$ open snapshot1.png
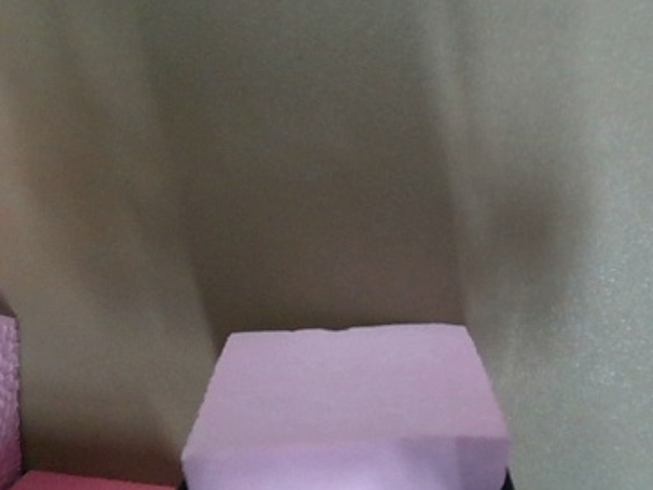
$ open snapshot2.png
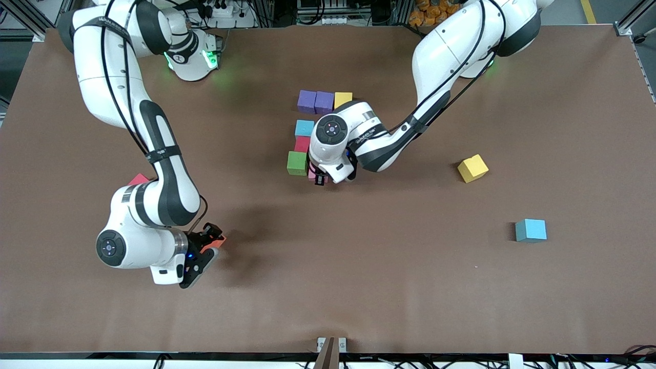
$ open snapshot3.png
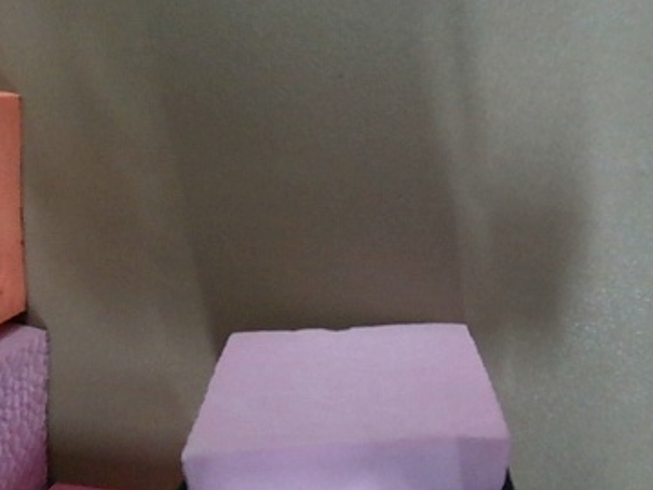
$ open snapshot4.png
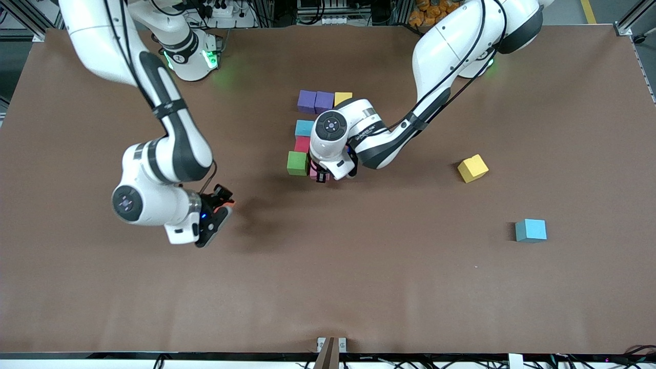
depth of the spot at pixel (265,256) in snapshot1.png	18.9 centimeters.
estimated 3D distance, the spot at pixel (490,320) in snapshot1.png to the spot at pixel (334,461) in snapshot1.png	6.9 centimeters.
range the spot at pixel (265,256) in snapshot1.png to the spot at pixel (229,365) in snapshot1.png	3.8 centimeters.
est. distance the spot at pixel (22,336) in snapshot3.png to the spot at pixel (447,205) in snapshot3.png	12.4 centimeters.
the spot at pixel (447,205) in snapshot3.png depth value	17.5 centimeters.
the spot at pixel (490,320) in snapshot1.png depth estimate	18.0 centimeters.
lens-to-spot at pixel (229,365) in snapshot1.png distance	16.0 centimeters.
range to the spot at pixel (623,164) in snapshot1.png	16.2 centimeters.
